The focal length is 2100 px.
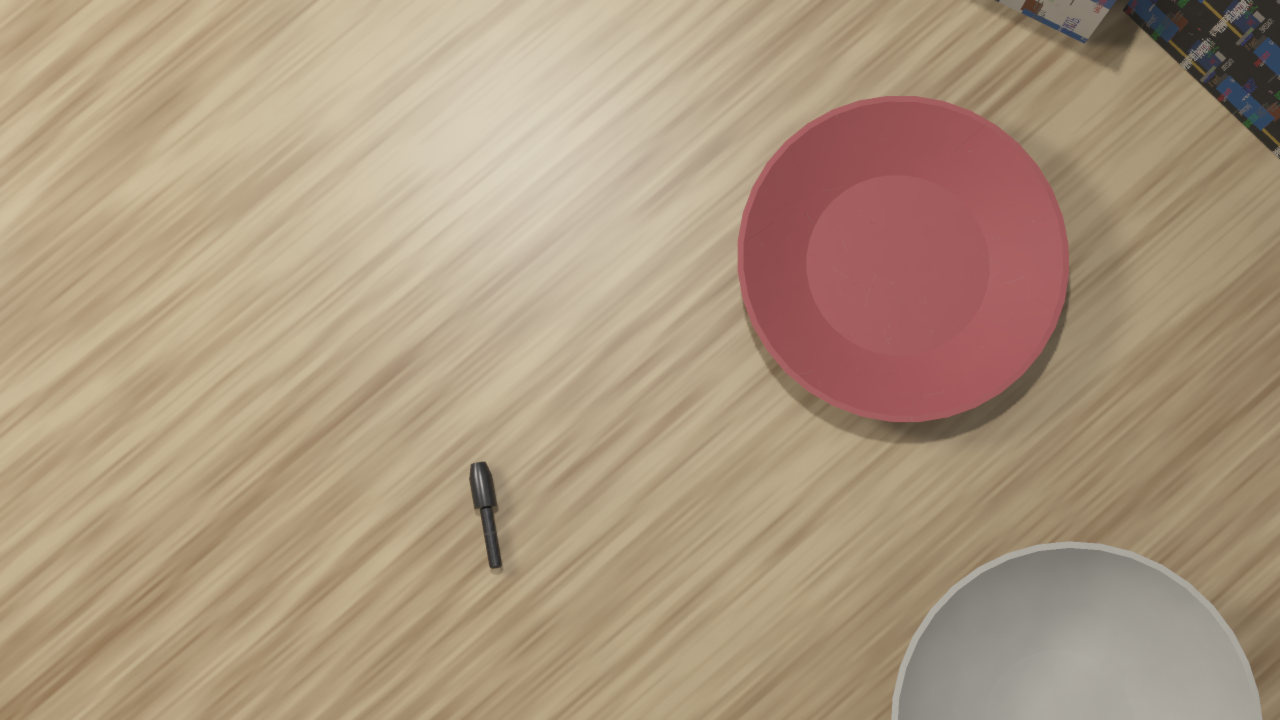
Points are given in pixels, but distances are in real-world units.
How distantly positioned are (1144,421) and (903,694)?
18.7 cm

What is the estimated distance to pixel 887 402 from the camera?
3.328ft

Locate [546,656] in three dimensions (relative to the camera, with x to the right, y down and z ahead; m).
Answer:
(-0.045, 0.143, 1.016)

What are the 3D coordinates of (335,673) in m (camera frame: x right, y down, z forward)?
(-0.147, 0.151, 1.015)

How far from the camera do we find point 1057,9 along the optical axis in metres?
1.03

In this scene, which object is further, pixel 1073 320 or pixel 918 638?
pixel 1073 320

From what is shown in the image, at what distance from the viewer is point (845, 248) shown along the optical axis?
3.415 ft

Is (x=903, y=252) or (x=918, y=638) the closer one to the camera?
(x=918, y=638)

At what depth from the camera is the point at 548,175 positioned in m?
1.05

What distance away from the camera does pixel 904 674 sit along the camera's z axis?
0.97 m

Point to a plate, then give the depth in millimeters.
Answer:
[903, 258], 1040 millimeters

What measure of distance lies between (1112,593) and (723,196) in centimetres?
27.0

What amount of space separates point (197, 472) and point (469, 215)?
0.18 m

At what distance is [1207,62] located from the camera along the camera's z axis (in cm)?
103.1

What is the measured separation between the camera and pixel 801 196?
103.8 cm

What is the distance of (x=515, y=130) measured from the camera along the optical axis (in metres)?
1.05

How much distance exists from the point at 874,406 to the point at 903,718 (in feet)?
0.49
